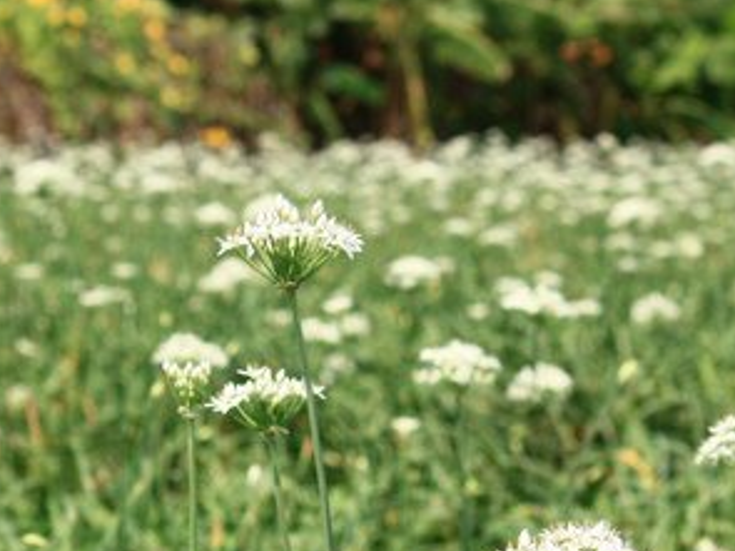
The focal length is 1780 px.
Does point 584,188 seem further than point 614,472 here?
Yes

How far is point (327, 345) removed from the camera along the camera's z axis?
466cm

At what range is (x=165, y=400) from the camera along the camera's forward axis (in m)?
4.10

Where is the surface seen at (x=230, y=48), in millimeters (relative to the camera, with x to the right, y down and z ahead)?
(-1248, -2064, 16142)

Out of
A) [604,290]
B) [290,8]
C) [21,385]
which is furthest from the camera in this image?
[290,8]

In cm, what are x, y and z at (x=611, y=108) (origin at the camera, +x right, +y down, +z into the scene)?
(263, -181, 1935)

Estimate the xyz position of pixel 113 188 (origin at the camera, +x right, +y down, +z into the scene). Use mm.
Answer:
(-1346, -462, 9387)

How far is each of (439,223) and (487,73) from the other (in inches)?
367

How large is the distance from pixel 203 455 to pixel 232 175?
20.7 feet

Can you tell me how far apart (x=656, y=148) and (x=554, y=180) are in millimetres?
7626

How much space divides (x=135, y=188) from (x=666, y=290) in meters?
4.17

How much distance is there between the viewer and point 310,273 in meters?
1.85

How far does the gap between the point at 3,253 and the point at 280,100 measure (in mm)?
11324

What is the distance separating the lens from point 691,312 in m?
5.65

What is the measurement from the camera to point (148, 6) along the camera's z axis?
15.6 metres

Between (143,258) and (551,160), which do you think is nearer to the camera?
(143,258)

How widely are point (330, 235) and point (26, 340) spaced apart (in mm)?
3420

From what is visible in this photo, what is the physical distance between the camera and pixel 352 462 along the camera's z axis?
4.04 m

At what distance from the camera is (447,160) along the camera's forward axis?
40.5ft

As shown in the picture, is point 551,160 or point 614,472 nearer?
point 614,472

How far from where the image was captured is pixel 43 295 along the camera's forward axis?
5.78 meters

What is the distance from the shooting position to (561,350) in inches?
195

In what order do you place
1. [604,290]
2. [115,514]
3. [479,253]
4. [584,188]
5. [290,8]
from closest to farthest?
[115,514]
[604,290]
[479,253]
[584,188]
[290,8]
